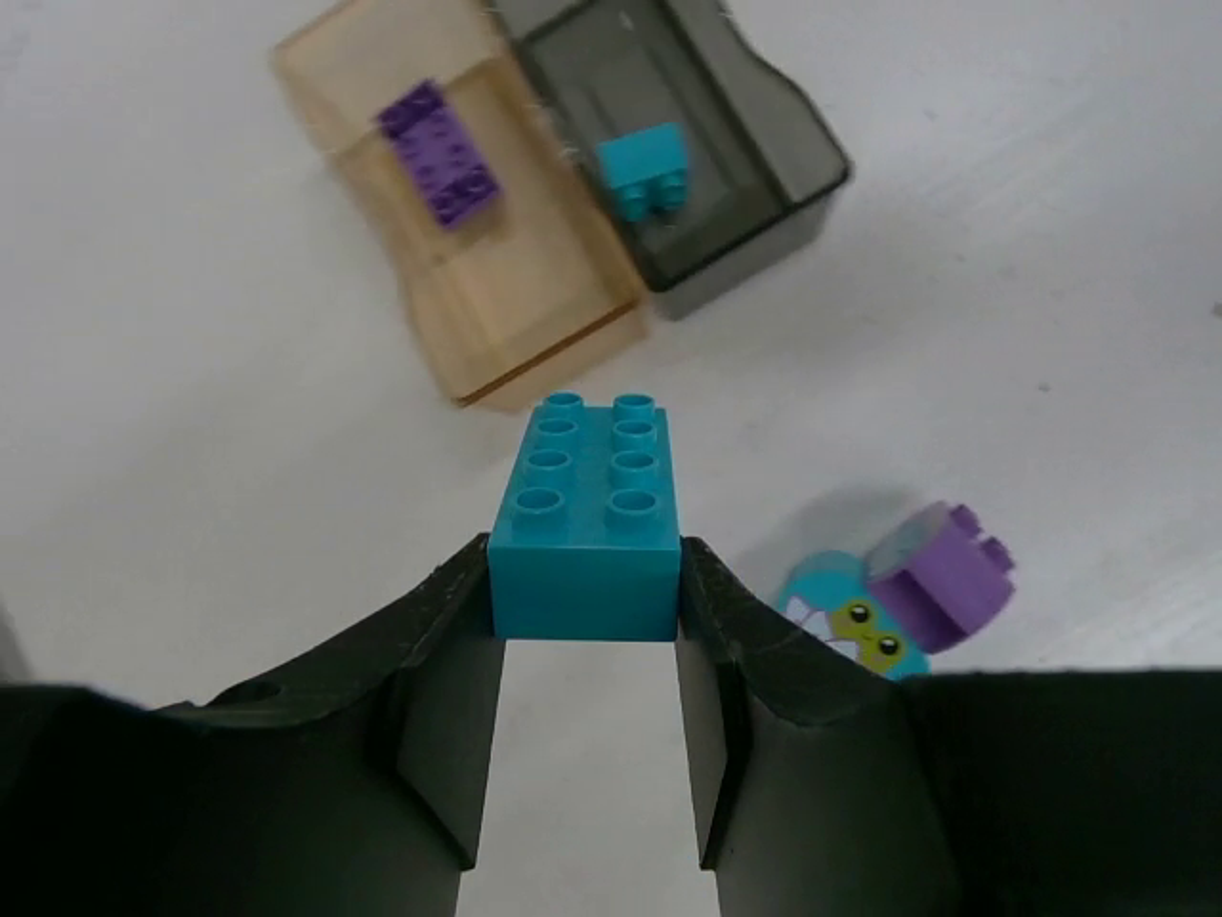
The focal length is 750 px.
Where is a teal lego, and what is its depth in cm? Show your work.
Location: (587, 501)
Endpoints: (499, 515), (677, 518)
Apparent size = sqrt((677 - 499)^2 + (518 - 515)^2) = 178 px
Actual size: about 3.1 cm
Distance from the camera = focal length * actual size / apparent size = 750 * 3.1 / 178 = 13.1 cm
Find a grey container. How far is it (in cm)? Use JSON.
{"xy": [783, 161], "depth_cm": 31.5}
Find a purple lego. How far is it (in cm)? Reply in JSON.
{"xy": [936, 579], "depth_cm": 24.5}
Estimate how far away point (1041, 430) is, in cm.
29.6
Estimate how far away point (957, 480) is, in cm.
30.0
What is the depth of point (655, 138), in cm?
28.9
